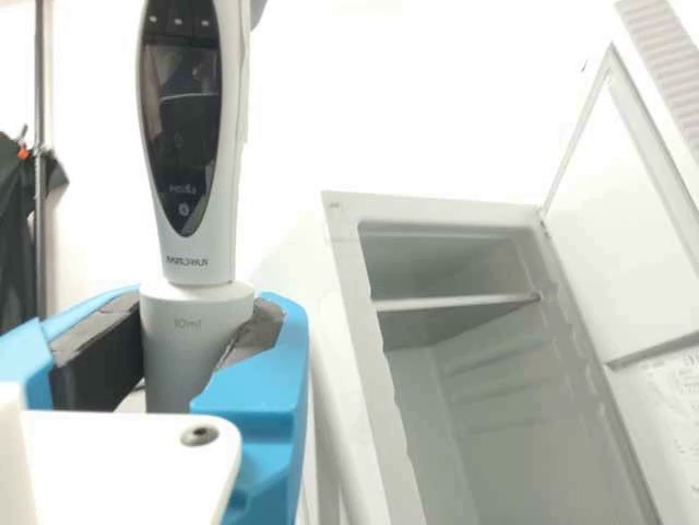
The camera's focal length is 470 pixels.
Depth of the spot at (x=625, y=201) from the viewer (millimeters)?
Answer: 374 millimeters
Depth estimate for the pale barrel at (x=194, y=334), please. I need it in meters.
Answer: 0.110 meters
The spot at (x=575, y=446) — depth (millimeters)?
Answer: 560 millimeters
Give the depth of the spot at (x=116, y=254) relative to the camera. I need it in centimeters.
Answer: 124.0 centimeters
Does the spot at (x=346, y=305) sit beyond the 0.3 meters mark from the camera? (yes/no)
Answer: yes
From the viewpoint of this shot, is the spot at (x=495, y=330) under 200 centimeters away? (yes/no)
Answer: yes
